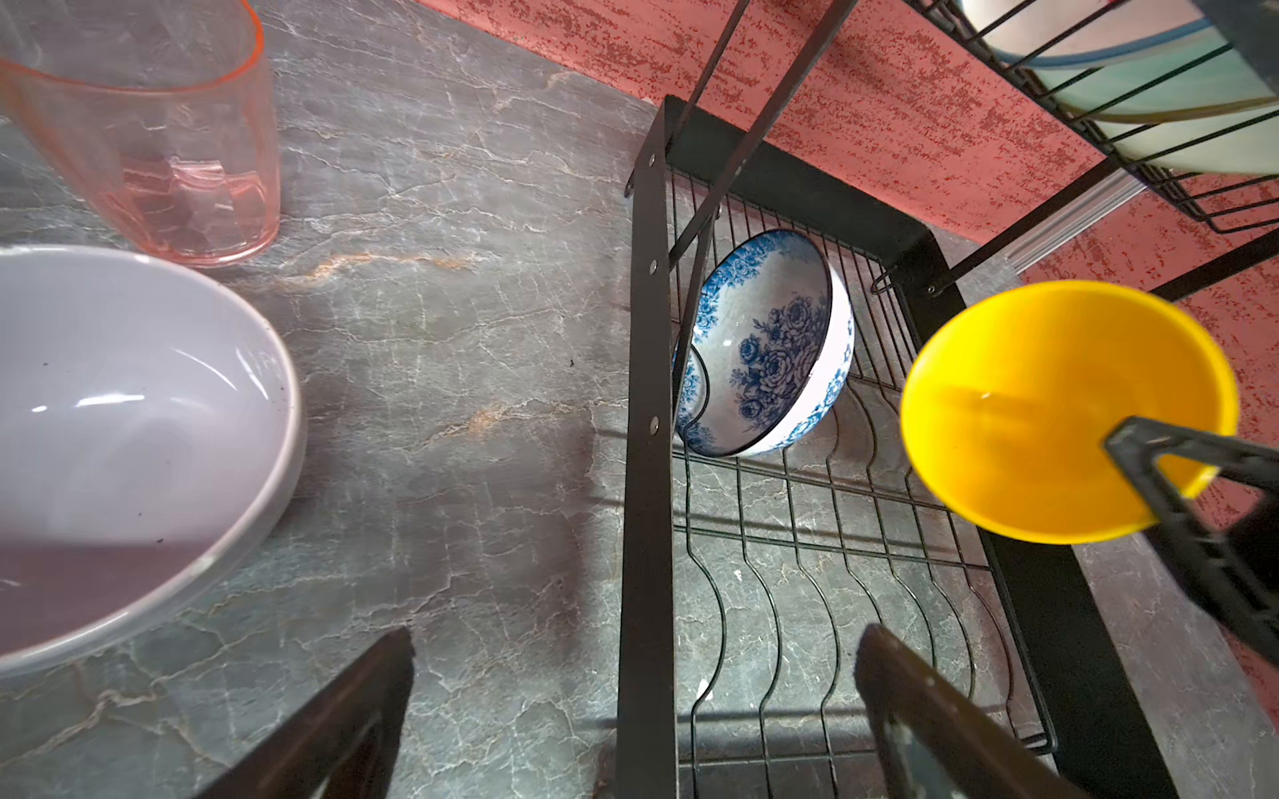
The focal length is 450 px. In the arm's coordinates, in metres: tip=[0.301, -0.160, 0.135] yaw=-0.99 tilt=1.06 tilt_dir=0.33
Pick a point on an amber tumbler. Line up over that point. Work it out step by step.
Amber tumbler: at (157, 162)
Spot straight below the gripper: (513, 676)
Error right in the image: about -0.160 m
Error up in the image: about 0.150 m
Image right, in the arm's axes = (cos(yaw), sin(yaw)) = (cos(-0.99), sin(-0.99)) = (0.549, -0.836)
Image up, in the arm's axes = (-sin(yaw), cos(yaw)) = (0.836, 0.549)
Move = error right * image right + error up * image up = -0.160 * (0.549, -0.836) + 0.150 * (0.836, 0.549) = (0.038, 0.216) m
Target = tip + move = (0.301, -0.160) + (0.038, 0.216) = (0.339, 0.056) m
Distance to move = sqrt(0.038^2 + 0.216^2) = 0.219 m
Lined up before moving (within 0.02 m)? 0.219 >= 0.02, so no
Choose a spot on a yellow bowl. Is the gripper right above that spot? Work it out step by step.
Yellow bowl: at (1068, 356)
Spot straight below the gripper: (513, 676)
Error right in the image: about 0.221 m
Error up in the image: about 0.120 m
Image right, in the arm's axes = (cos(yaw), sin(yaw)) = (cos(-0.99), sin(-0.99)) = (0.549, -0.836)
Image up, in the arm's axes = (-sin(yaw), cos(yaw)) = (0.836, 0.549)
Move = error right * image right + error up * image up = 0.221 * (0.549, -0.836) + 0.120 * (0.836, 0.549) = (0.222, -0.119) m
Target = tip + move = (0.301, -0.160) + (0.222, -0.119) = (0.523, -0.279) m
Distance to move = sqrt(0.222^2 + (-0.119)^2) = 0.252 m
Lined up (within 0.02 m)? 0.252 >= 0.02, so no
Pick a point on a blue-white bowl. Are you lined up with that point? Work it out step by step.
Blue-white bowl: at (770, 356)
Spot straight below the gripper: (513, 676)
Error right in the image: about 0.128 m
Error up in the image: about 0.158 m
Image right, in the arm's axes = (cos(yaw), sin(yaw)) = (cos(-0.99), sin(-0.99)) = (0.549, -0.836)
Image up, in the arm's axes = (-sin(yaw), cos(yaw)) = (0.836, 0.549)
Move = error right * image right + error up * image up = 0.128 * (0.549, -0.836) + 0.158 * (0.836, 0.549) = (0.202, -0.020) m
Target = tip + move = (0.301, -0.160) + (0.202, -0.020) = (0.503, -0.180) m
Distance to move = sqrt(0.202^2 + (-0.020)^2) = 0.203 m
Lined up (within 0.02 m)? 0.203 >= 0.02, so no
